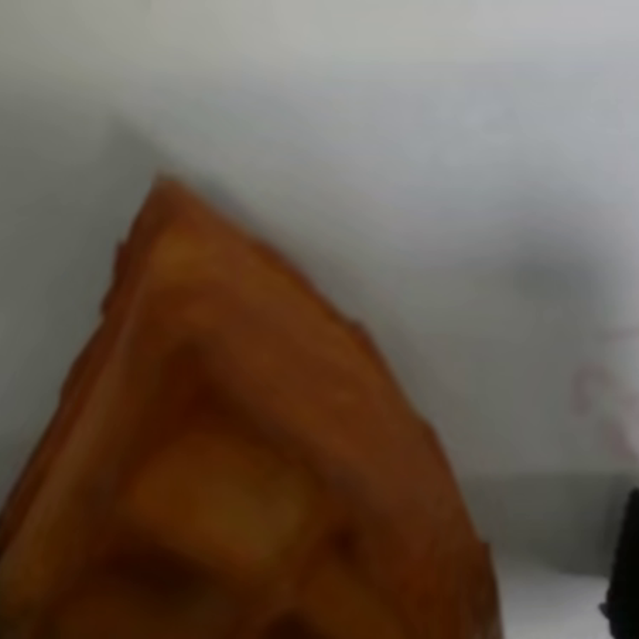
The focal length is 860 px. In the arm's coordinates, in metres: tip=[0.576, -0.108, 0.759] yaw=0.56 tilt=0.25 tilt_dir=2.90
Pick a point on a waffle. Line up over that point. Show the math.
Waffle: at (243, 495)
Spot straight below the gripper: (262, 554)
Error right in the picture: about 0.001 m
Error up in the picture: about 0.019 m
Picture right, in the arm's axes = (cos(yaw), sin(yaw)) = (cos(0.56), sin(0.56)) = (0.847, 0.531)
Picture up, in the arm's axes = (-sin(yaw), cos(yaw)) = (-0.531, 0.847)
Move = error right * picture right + error up * picture up = 0.001 * (0.847, 0.531) + 0.019 * (-0.531, 0.847) = (-0.009, 0.017) m
New position = tip + move = (0.576, -0.108) + (-0.009, 0.017) = (0.567, -0.091) m
Distance to move = sqrt((-0.009)^2 + 0.017^2) = 0.019 m
Lined up before moving (within 0.02 m)? 0.019 < 0.02, so yes
